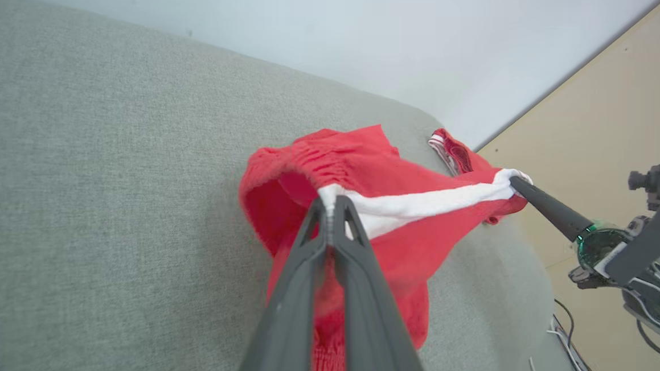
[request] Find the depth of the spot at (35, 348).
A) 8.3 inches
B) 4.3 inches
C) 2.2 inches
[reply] B
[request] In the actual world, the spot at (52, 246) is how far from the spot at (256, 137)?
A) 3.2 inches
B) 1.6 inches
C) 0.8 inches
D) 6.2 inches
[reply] D
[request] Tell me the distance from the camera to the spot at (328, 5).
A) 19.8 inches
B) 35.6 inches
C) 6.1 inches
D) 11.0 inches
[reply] A
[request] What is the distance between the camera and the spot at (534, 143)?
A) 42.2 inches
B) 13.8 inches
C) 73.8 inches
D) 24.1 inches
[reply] A
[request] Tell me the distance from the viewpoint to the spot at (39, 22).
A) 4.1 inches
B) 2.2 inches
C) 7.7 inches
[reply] C
